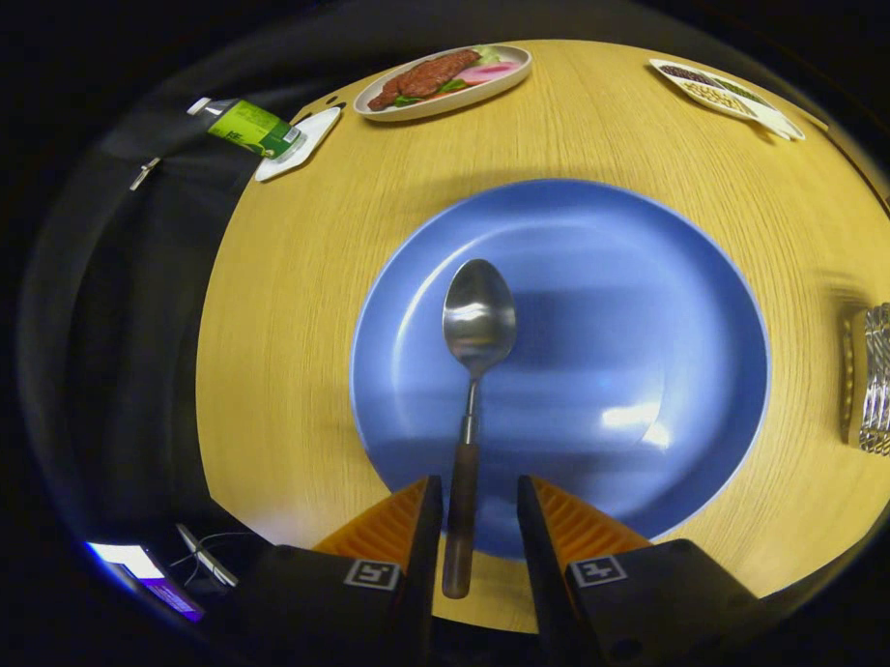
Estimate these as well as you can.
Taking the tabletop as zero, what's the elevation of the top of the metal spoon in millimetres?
49
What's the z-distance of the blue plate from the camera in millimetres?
135
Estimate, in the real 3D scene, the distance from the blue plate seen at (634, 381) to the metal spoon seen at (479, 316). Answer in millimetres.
80
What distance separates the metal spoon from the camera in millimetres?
145
